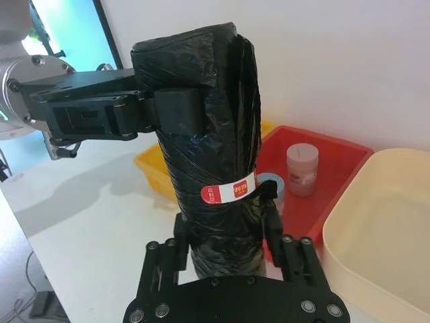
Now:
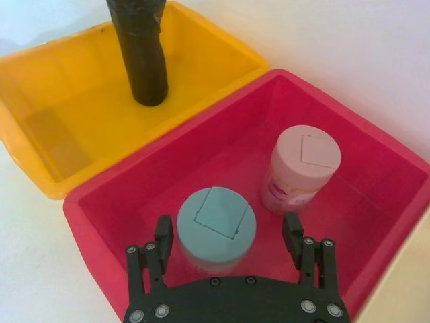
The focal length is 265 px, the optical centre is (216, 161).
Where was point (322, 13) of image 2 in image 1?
[294, 93]
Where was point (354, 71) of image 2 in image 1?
[319, 116]
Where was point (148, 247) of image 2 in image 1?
on the gripper
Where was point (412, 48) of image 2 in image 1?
[339, 99]
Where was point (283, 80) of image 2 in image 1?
[283, 129]
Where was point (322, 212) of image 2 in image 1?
[325, 190]
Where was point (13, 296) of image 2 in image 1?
hidden
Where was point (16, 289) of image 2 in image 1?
hidden
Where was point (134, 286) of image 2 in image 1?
on the gripper
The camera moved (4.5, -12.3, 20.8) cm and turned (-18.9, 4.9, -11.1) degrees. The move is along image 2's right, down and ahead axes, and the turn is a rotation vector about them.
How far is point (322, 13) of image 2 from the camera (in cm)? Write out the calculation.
In image 1: (294, 93)
Lens distortion: small
Corrected for the turn = (294, 93) rotated by (18.9, -4.9, 11.1) degrees = (301, 8)
Disparity in x = 301 - 322 = -21 px
Pixels from centre = 301 - 216 = 85 px
Depth = (focal length · move right - pixels from centre · move ahead) / disparity = (265 · 4.5 - 85 · 20.8) / (-21) = (1192.5 - 1768) / (-21) = -575.5 / (-21) = 27.4 cm
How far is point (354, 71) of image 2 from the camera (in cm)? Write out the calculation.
In image 1: (319, 116)
Lens distortion: small
Corrected for the turn = (319, 116) rotated by (18.9, -4.9, 11.1) degrees = (319, 42)
Disparity in x = 319 - 354 = -35 px
Pixels from centre = 319 - 216 = 103 px
Depth = (focal length · move right - pixels from centre · move ahead) / disparity = (265 · 4.5 - 103 · 20.8) / (-35) = (1192.5 - 2142.4) / (-35) = -949.9 / (-35) = 27.1 cm
